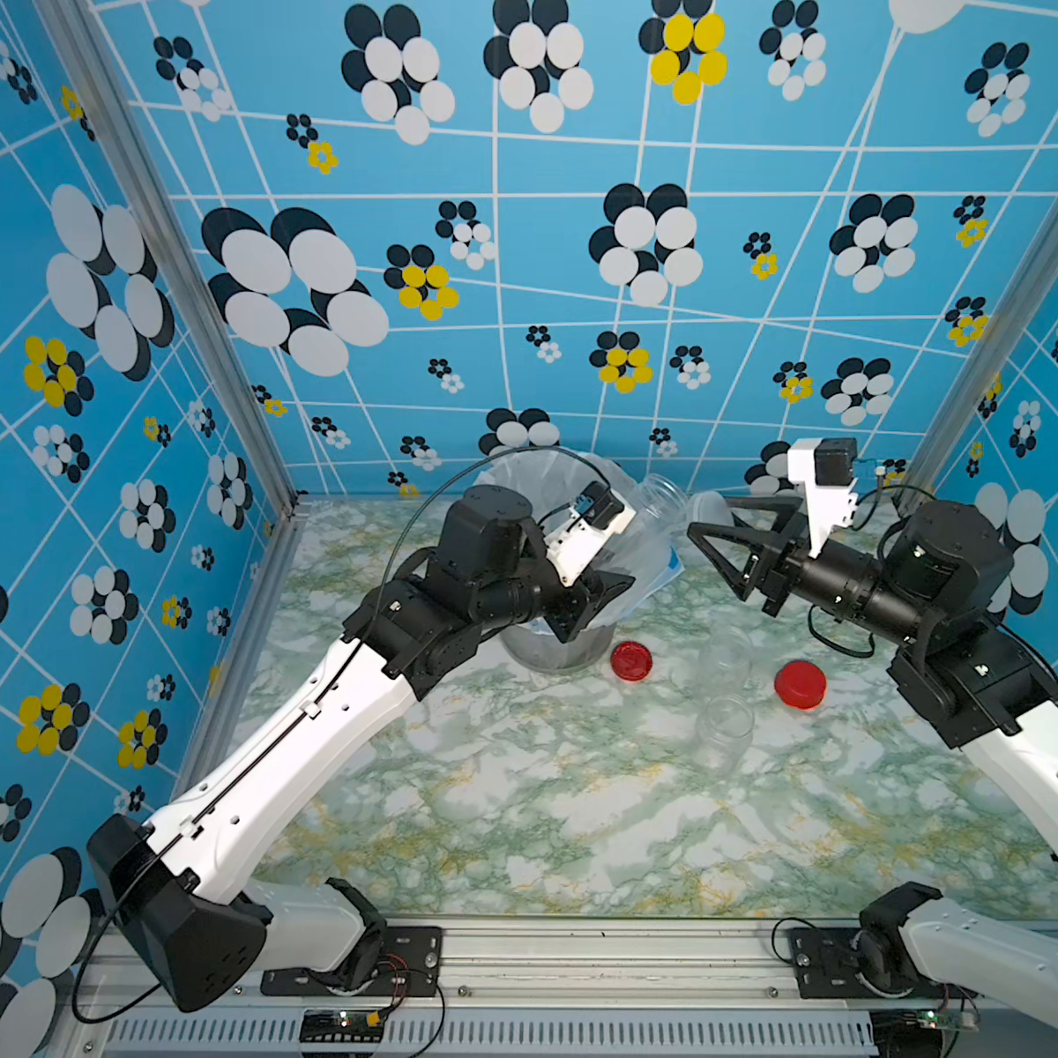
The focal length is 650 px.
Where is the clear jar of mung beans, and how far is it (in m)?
(730, 674), 1.009 m
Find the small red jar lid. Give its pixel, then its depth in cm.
(631, 661), 101.1 cm
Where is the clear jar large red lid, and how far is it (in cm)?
(719, 747), 92.8 cm
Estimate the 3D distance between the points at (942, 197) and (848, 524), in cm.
61.9
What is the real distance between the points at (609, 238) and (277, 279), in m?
0.482
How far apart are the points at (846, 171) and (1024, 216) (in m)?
0.255
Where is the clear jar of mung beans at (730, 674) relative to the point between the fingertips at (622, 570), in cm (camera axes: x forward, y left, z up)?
33.3, -20.2, -16.9
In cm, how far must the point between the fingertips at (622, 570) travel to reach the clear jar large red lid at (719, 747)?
39.6
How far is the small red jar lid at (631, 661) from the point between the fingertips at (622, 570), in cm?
37.0
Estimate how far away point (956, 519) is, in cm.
46.8
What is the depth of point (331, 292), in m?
0.959
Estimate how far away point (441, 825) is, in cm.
85.4
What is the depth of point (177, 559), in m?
0.937
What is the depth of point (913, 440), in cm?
116.5
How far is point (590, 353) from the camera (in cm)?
103.9
